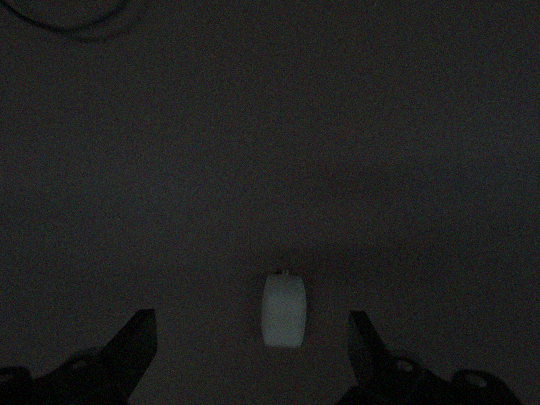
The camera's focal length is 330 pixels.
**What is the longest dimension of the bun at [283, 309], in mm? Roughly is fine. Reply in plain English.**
Somewhere around 69mm.

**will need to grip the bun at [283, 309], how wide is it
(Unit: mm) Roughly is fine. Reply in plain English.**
I'd say 39mm.

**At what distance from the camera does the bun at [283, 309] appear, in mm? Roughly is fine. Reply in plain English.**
Roughly 272mm.

